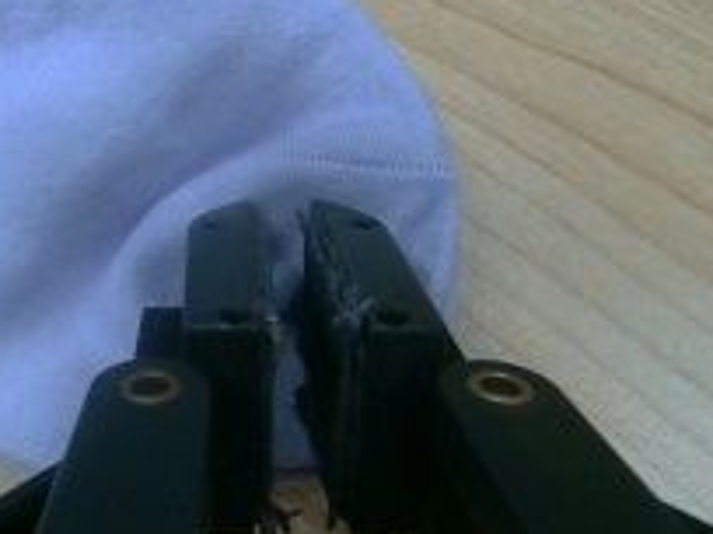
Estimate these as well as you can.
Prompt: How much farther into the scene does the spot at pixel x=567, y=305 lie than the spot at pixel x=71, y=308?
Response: The gap is 3.3 centimeters.

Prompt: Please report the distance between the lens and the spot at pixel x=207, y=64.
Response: Roughly 9.5 centimeters from the viewpoint.

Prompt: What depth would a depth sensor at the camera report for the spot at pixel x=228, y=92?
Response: The depth is 9.7 centimeters.

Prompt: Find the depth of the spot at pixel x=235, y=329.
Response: The spot at pixel x=235, y=329 sits about 7.3 centimeters away.

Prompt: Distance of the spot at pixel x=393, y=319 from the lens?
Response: 7.7 centimeters, roughly.

